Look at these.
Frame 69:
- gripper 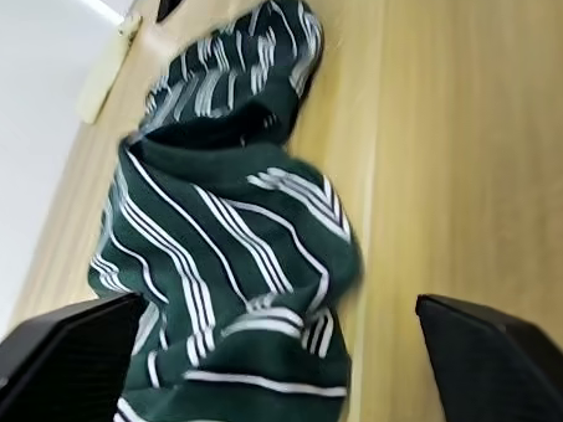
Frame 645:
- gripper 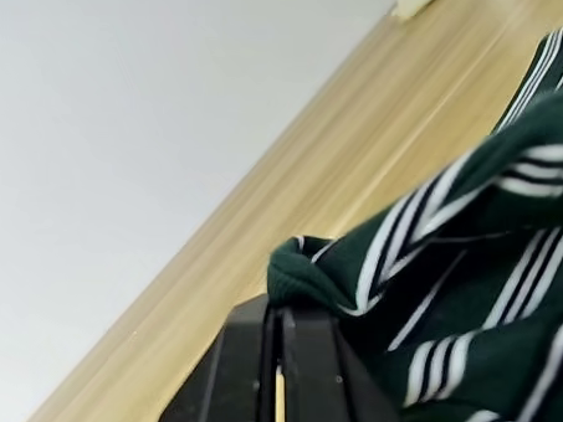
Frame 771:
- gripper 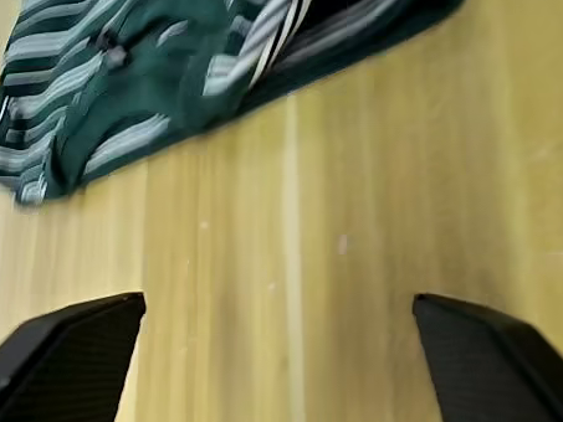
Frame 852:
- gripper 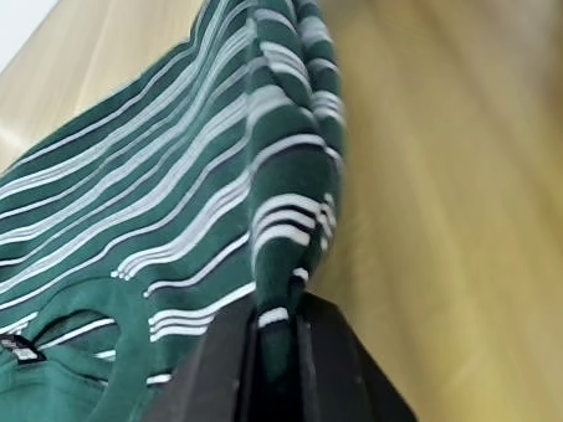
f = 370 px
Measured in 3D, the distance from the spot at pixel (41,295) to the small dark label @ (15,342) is 0.030 metres.
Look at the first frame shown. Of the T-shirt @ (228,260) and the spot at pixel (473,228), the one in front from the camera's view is the spot at pixel (473,228).
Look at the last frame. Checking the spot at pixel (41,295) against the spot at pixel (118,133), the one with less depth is the spot at pixel (41,295).
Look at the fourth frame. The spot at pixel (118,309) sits 0.158 metres from the camera.
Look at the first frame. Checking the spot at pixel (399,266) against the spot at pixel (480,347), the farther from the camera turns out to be the spot at pixel (399,266).
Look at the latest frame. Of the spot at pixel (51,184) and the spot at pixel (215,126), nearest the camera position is the spot at pixel (215,126).
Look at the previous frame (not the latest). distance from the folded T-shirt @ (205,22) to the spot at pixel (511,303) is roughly 0.162 metres
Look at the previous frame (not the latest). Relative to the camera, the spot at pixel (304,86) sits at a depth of 0.153 metres.
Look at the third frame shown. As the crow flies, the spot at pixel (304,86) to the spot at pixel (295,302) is 0.083 metres.
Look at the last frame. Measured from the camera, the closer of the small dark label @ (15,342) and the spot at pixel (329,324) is the spot at pixel (329,324).
